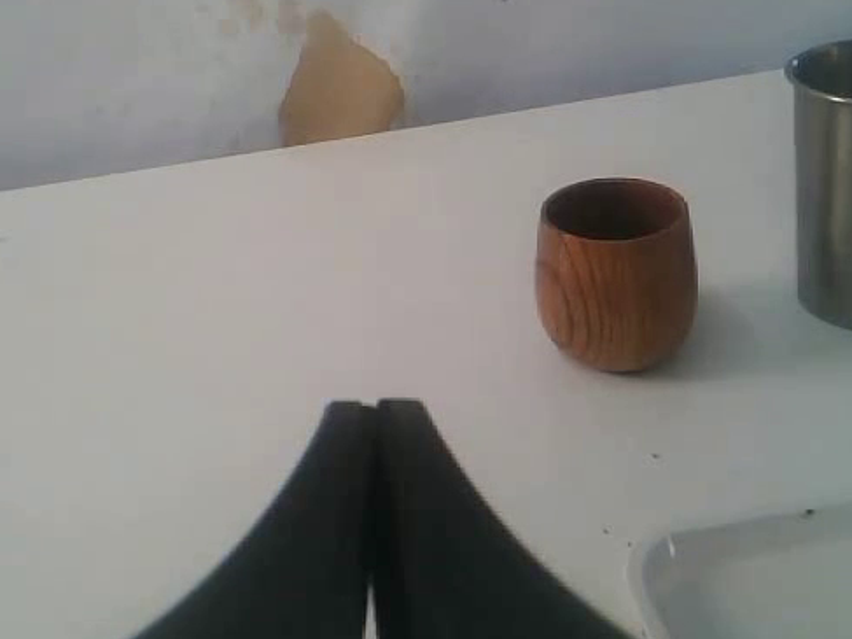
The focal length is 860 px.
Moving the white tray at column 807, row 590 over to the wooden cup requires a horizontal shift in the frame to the left.
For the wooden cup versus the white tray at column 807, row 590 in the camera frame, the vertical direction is up.
